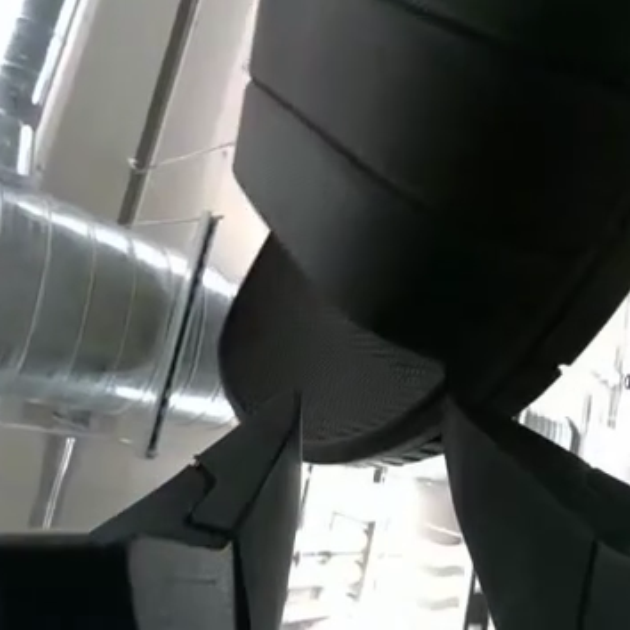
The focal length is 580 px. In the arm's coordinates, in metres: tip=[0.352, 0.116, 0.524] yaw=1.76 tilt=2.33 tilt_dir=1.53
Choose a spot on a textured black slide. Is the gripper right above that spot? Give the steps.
Textured black slide: pixel (488, 129)
Where the gripper would land: (375, 415)
Gap right in the image ≈ 0.012 m
Gap up in the image ≈ -0.052 m, after correcting for the viewing angle (in raw pixels, the point is above the landing spot)
Image right, in the arm's axes = (cos(yaw), sin(yaw)) = (cos(1.76), sin(1.76)) = (-0.188, 0.982)
Image up, in the arm's axes = (-sin(yaw), cos(yaw)) = (-0.982, -0.188)
Move = gap right × image right + gap up × image up = 0.012 × (-0.188, 0.982) + (-0.052) × (-0.982, -0.188) = (0.049, 0.022) m
Goal = tip + move = (0.352, 0.116) + (0.049, 0.022) = (0.401, 0.138) m
Length of the move = √(0.049² + 0.022²) = 0.054 m
Lined up (within 0.02 m)? 0.054 ≥ 0.02, so no
